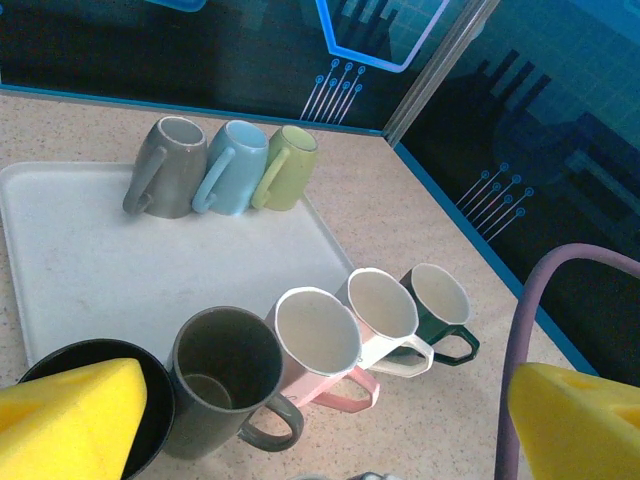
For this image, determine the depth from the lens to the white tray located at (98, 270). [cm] 38.6
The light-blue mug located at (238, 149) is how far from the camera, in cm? 46.1
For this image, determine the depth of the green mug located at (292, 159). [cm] 51.8
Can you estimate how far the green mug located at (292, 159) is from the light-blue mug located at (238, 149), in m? 0.083
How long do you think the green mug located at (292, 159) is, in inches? 4.7
